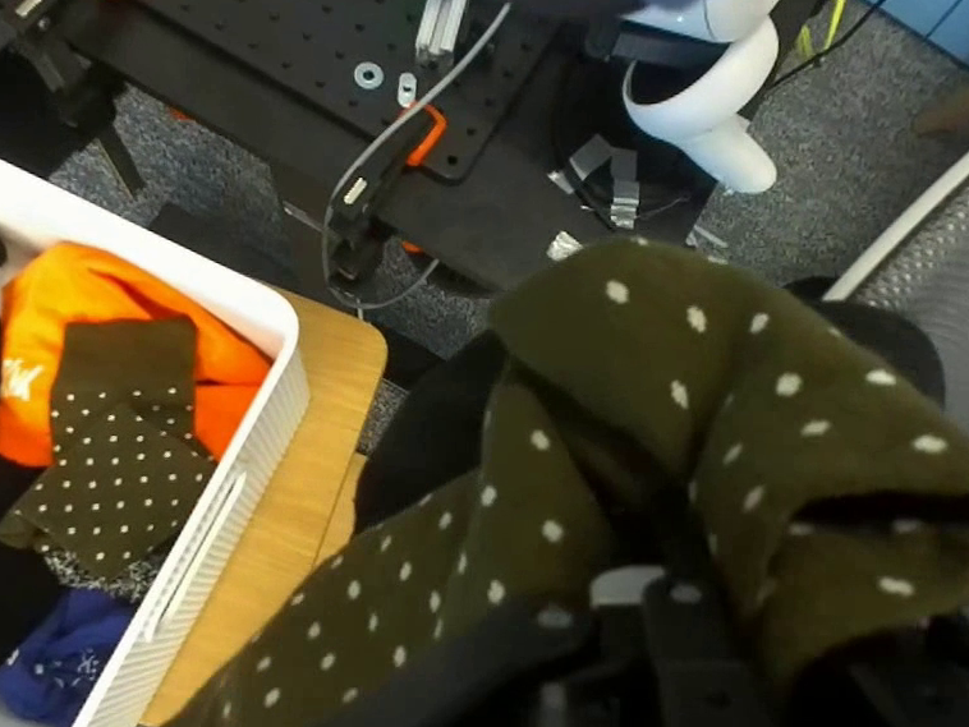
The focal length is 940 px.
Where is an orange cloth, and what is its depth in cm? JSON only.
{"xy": [76, 285], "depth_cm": 60.8}
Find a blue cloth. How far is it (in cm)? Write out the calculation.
Location: (47, 675)
Edges: (22, 717), (94, 590)
Apparent size = √((94 − 22)² + (717 − 590)²) = 146 px
Actual size ≈ 8.7 cm
Depth = focal length × actual size ÷ apparent size = 940 × 8.7 ÷ 146 = 56.0 cm
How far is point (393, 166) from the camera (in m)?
0.613
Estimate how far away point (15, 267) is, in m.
0.658
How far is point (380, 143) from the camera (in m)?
0.615
